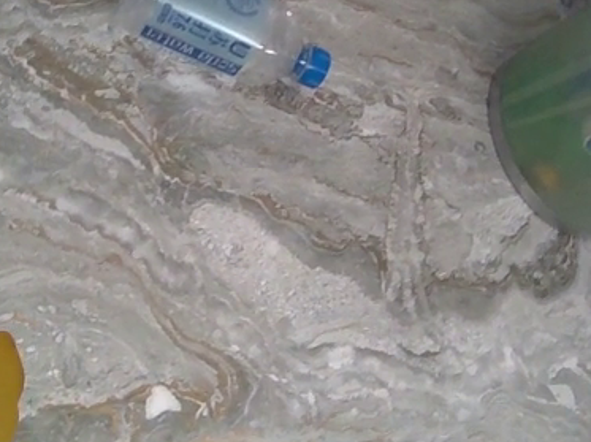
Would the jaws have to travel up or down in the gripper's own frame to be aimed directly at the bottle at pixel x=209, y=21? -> down
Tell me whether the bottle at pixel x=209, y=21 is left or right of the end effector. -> left
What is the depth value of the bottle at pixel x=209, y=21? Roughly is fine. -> 0.43 metres
